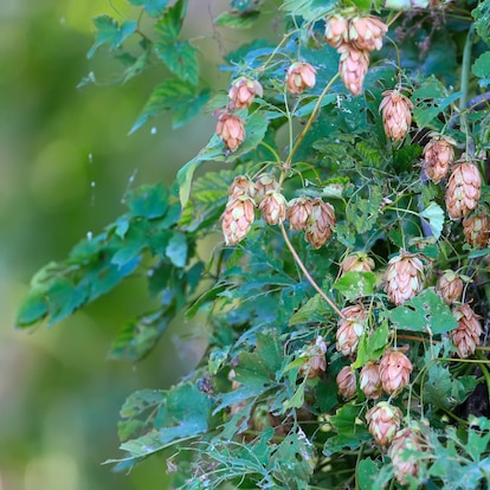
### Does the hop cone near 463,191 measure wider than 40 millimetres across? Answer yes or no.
no

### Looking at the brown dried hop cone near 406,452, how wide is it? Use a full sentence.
The real-world width of the brown dried hop cone near 406,452 is close to 20 millimetres.

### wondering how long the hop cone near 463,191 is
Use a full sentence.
The real-world length of the hop cone near 463,191 comes to approximately 35 millimetres.

